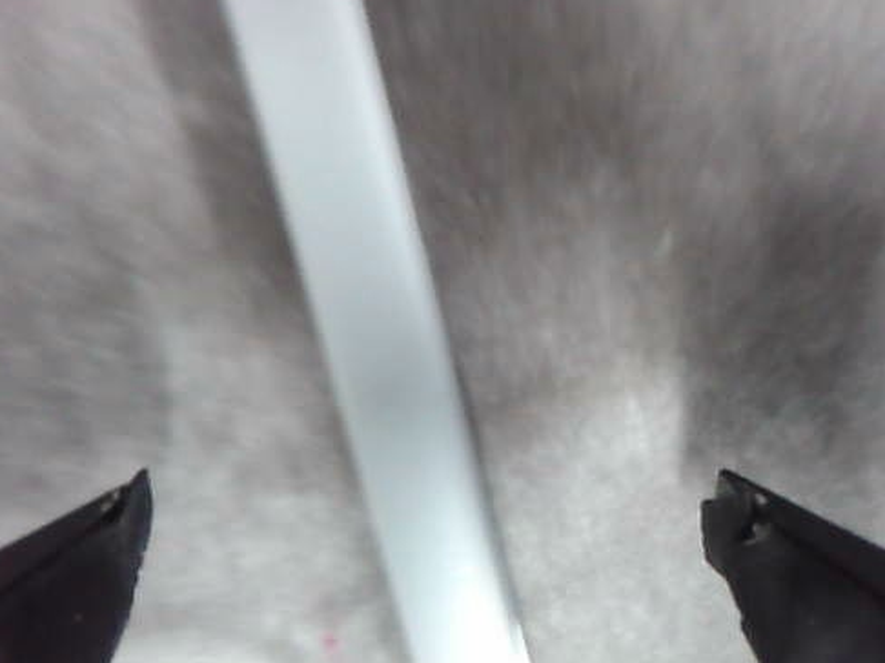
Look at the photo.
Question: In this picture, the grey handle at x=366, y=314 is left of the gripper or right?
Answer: Left

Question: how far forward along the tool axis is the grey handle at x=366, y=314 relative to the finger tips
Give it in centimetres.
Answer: ~1.2 cm

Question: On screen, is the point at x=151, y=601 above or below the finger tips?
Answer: Below

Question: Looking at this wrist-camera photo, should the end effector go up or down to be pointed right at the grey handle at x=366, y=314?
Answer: Up

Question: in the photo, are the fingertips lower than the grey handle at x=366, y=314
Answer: Yes

